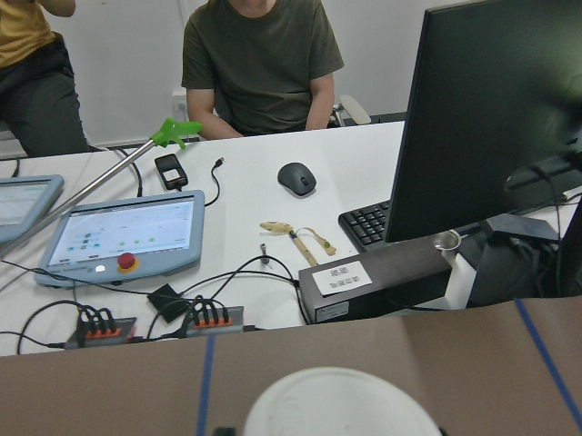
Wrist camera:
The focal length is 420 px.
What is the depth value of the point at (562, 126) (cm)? Depth: 54.8 cm.
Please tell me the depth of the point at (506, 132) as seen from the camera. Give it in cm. Roughly 51.8 cm from the viewpoint.
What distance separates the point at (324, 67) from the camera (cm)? Roughly 134.1 cm from the viewpoint.
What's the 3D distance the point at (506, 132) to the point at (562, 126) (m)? About 0.095 m, straight-line.
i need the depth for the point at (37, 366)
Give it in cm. 52.3 cm.
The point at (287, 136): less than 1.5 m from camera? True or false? true
